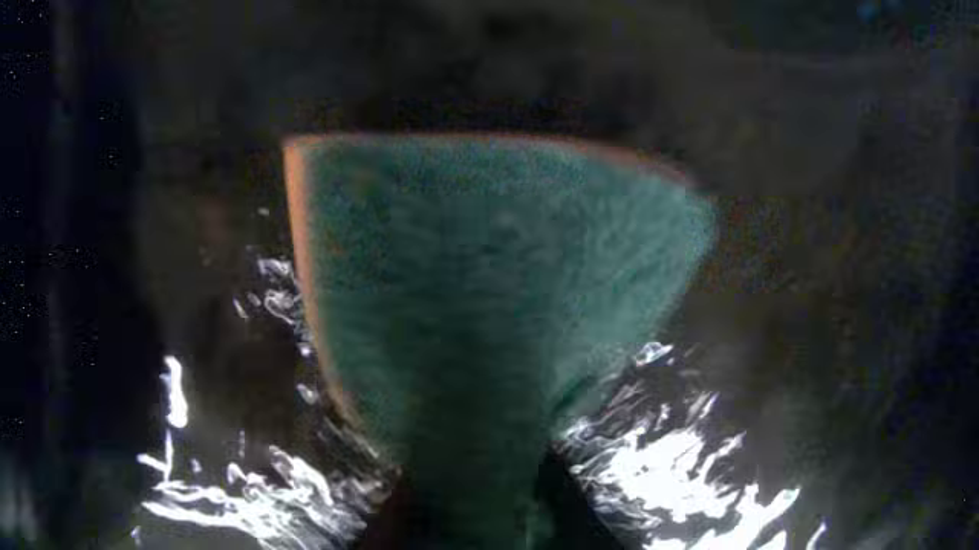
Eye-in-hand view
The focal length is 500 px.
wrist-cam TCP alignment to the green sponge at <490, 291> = 1 millimetre to the right, 32 millimetres up
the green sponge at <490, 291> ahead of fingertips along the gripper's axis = 6 millimetres
